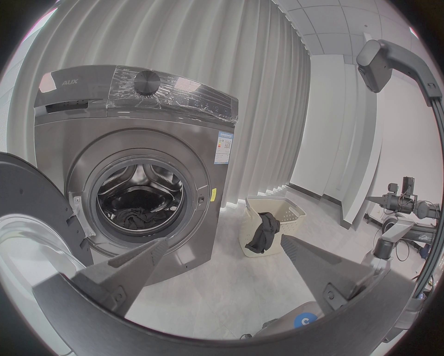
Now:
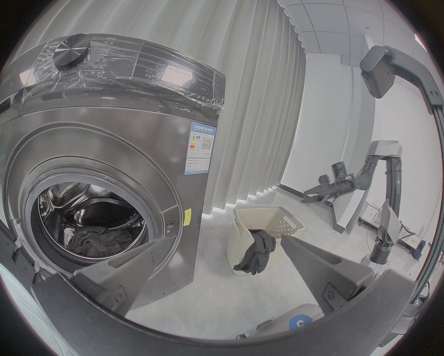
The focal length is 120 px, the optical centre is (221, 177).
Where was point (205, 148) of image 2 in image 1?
[226, 148]
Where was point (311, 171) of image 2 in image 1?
[320, 171]
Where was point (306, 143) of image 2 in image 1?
[314, 143]
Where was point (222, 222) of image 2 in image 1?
[235, 215]
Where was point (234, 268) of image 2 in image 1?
[246, 246]
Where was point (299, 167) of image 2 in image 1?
[308, 167]
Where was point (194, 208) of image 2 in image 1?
[218, 188]
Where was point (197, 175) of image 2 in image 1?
[221, 165]
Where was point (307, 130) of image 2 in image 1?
[315, 131]
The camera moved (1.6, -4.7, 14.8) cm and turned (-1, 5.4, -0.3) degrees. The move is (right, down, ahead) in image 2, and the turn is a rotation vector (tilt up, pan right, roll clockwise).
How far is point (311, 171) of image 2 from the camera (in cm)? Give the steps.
In image 1: (320, 171)
Lens distortion: too large to triangulate
Depth ≈ 188.2 cm
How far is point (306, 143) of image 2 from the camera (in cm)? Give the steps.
In image 1: (314, 143)
Lens distortion: too large to triangulate
Depth ≈ 186.4 cm
